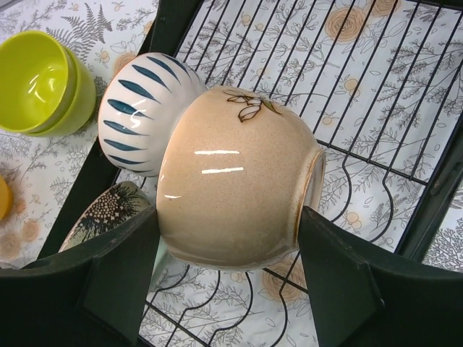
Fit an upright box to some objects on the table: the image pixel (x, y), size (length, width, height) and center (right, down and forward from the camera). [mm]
- yellow object: [81, 108], [101, 37, 56], [-178, -78, 337] mm

